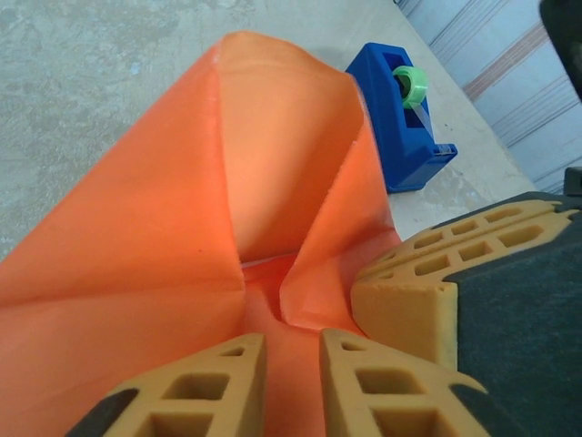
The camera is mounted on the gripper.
Input: Specify the displacement of the fingertips to the green roll at (413, 77), resolved along the gripper's left-right, up-down and forward-back axes. No need to be exact.
Output: right 125 mm; up 41 mm; forward 316 mm
